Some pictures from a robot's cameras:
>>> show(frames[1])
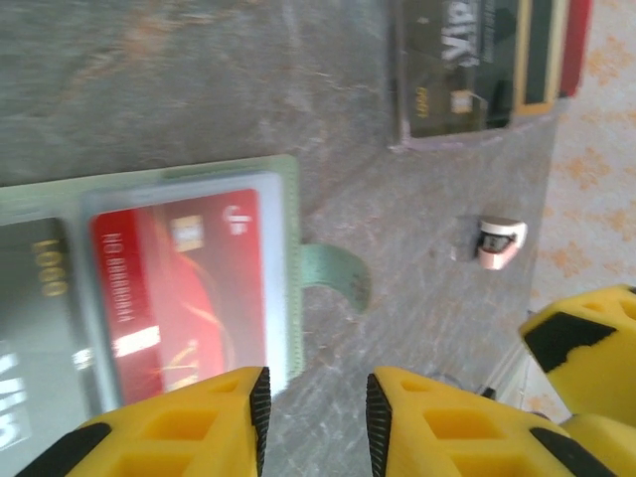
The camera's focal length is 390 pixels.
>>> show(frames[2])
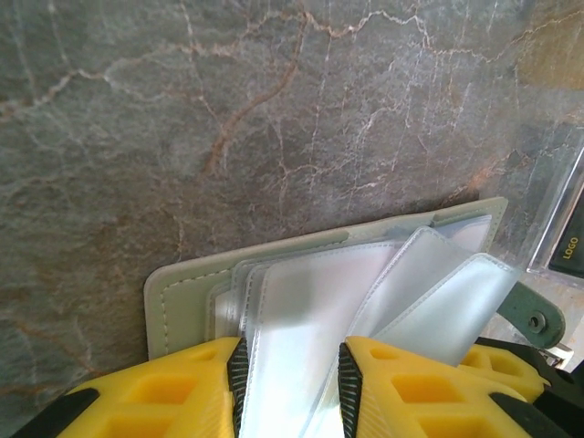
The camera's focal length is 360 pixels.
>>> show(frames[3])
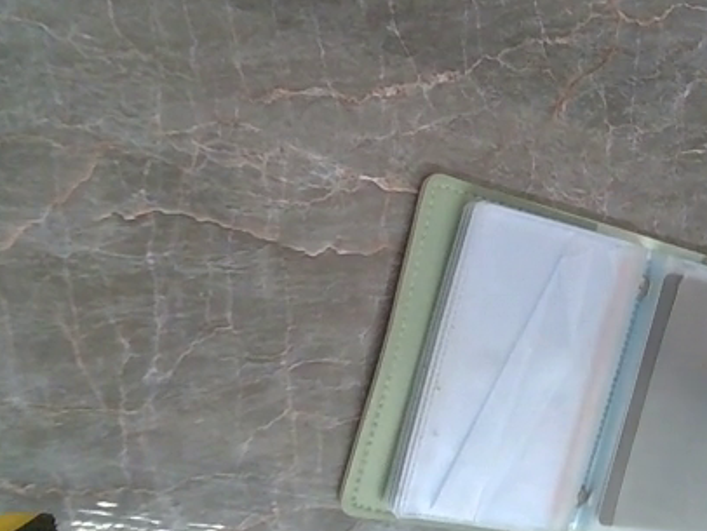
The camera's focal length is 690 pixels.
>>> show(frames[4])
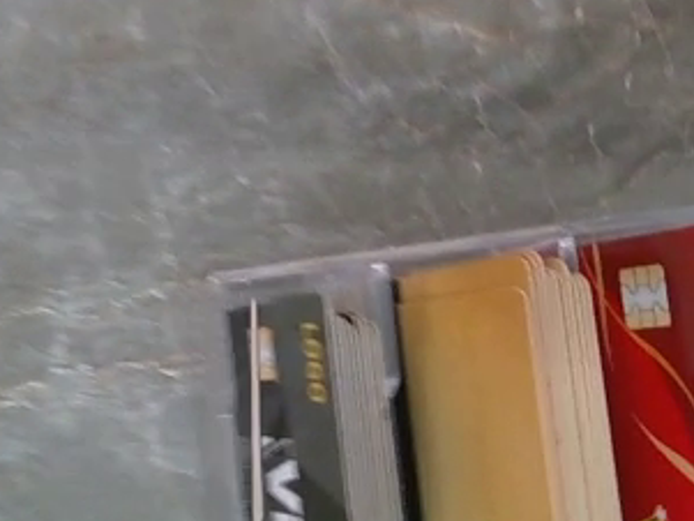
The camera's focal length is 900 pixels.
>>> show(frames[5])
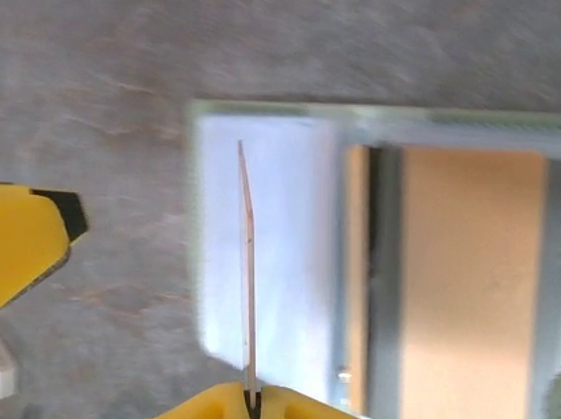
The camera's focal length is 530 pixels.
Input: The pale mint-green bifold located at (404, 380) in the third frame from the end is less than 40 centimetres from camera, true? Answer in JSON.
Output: {"answer": true}
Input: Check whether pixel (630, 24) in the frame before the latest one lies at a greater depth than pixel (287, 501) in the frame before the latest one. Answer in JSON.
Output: {"answer": true}
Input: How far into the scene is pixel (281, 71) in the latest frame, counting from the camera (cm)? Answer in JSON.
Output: {"answer_cm": 17.8}
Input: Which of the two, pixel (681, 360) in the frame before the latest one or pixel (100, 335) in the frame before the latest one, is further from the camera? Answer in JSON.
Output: {"answer": "pixel (100, 335) in the frame before the latest one"}
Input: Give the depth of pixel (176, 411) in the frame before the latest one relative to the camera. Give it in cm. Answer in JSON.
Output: {"answer_cm": 22.0}
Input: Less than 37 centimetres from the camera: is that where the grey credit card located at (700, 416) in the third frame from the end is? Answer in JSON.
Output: {"answer": true}
